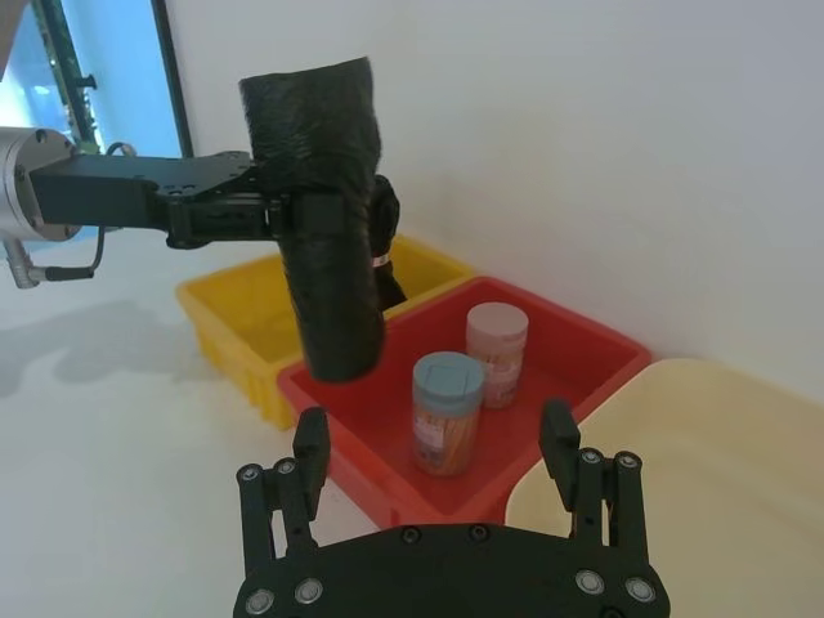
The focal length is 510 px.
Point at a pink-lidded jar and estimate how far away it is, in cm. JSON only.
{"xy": [496, 340], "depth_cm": 39.1}
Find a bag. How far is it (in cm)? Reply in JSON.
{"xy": [337, 307], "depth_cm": 26.3}
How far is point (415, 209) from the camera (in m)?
0.55
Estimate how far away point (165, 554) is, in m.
0.33
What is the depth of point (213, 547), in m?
0.33
